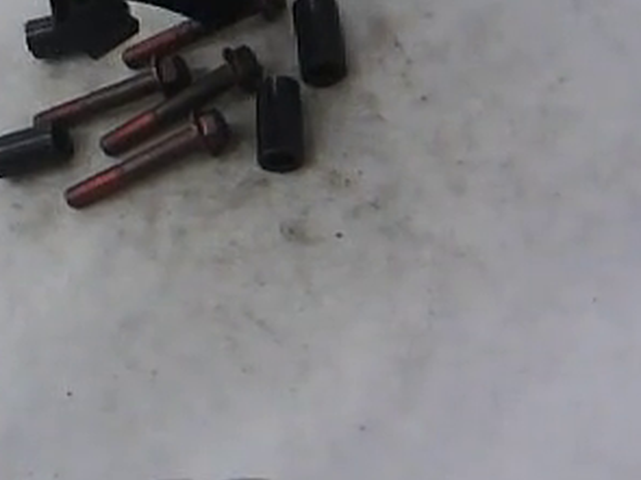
depth of the spot at [31, 27]: 47.0 cm
Euclidean distance the spot at [242, 79] to the spot at [507, 207]: 11.8 cm
lens-to-spot at [350, 57] distance: 42.6 cm
point-to-point distance the spot at [392, 224]–the spot at [31, 27]: 19.6 cm
range to the spot at [566, 35]: 40.0 cm
